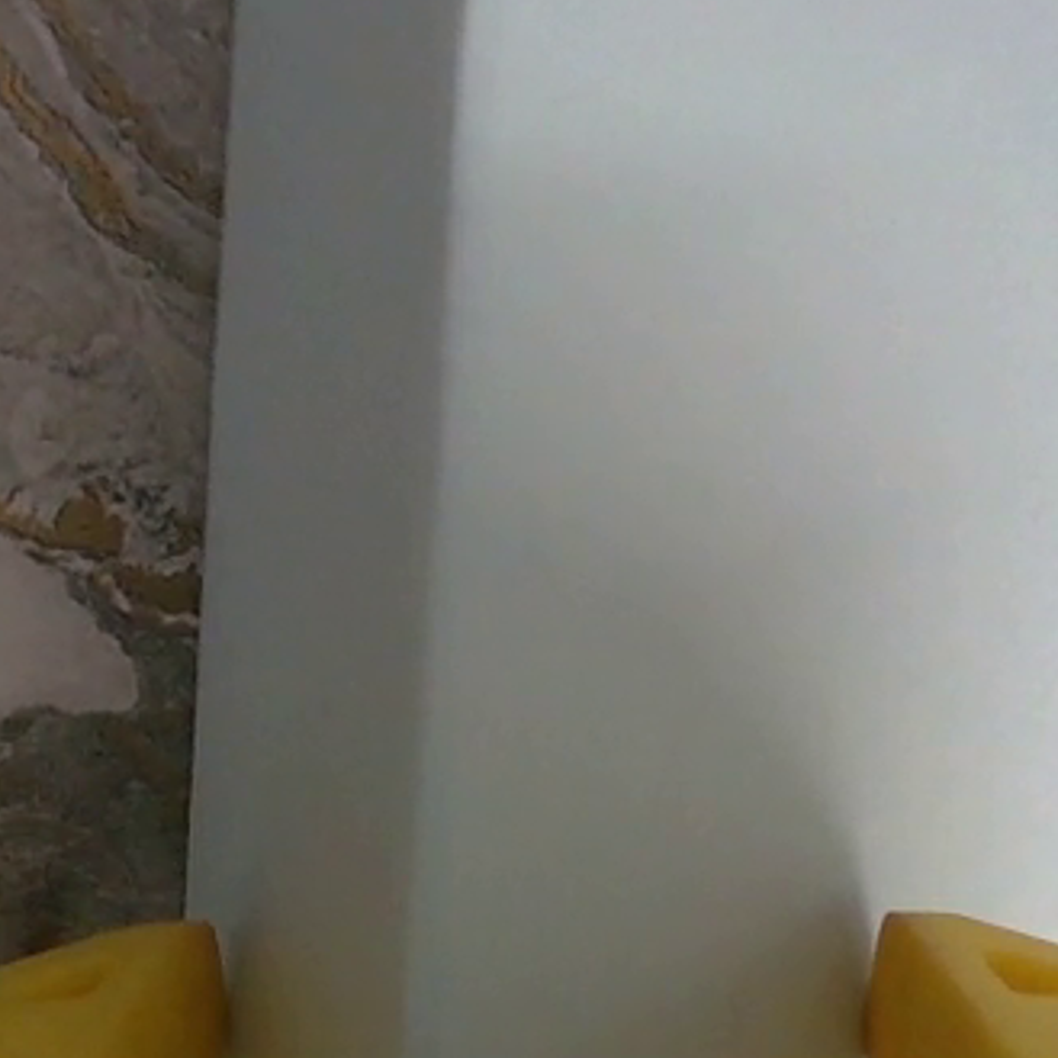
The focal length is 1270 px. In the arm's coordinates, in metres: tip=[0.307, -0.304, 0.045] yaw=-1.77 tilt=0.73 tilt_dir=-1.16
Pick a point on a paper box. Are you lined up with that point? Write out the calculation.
Paper box: pixel (898, 387)
Where the gripper would land if it went straight down: (544, 991)
Offset right in the image ≈ 0.022 m
Offset up in the image ≈ 0.044 m
Image right, in the arm's axes = (cos(yaw), sin(yaw)) = (cos(-1.77), sin(-1.77)) = (-0.198, -0.980)
Image up, in the arm's axes = (-sin(yaw), cos(yaw)) = (0.980, -0.198)
Move = offset right · image right + offset up · image up = 0.022 · (-0.198, -0.980) + 0.044 · (0.980, -0.198) = (0.039, -0.030) m
New position = tip + move = (0.307, -0.304) + (0.039, -0.030) = (0.346, -0.334) m
Length of the move = √(0.039² + (-0.030)²) = 0.049 m
Lined up (within 0.02 m)? 0.049 ≥ 0.02, so no
